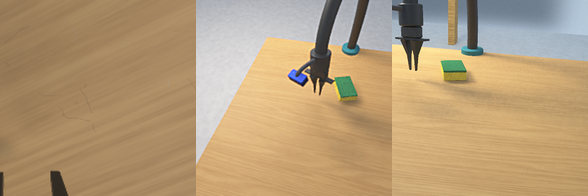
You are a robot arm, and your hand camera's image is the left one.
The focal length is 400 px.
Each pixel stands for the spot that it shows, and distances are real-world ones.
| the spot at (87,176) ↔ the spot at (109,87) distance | 4.8 centimeters |
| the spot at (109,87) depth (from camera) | 19.2 centimeters |
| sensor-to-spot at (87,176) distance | 20.8 centimeters |
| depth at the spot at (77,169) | 20.6 centimeters |
